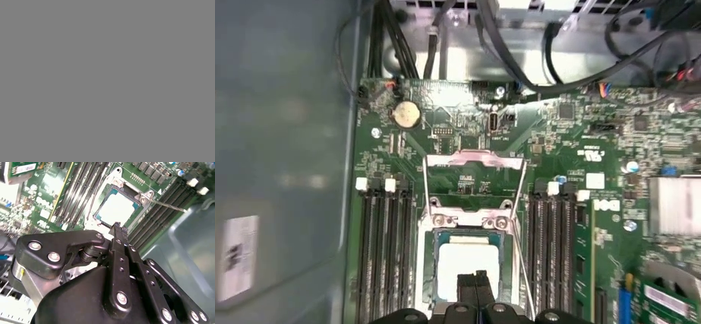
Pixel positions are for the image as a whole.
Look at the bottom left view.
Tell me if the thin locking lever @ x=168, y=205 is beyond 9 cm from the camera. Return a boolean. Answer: True
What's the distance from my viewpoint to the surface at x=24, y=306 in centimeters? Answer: Roughly 23.4 cm
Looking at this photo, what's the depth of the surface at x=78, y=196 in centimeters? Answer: Roughly 19.5 cm
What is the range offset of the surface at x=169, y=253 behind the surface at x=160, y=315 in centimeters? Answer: Roughly 13.7 cm
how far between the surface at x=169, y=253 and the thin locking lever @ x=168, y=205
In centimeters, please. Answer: Roughly 7.8 cm
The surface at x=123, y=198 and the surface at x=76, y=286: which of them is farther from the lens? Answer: The surface at x=123, y=198
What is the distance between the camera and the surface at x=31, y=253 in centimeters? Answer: Roughly 6.4 cm
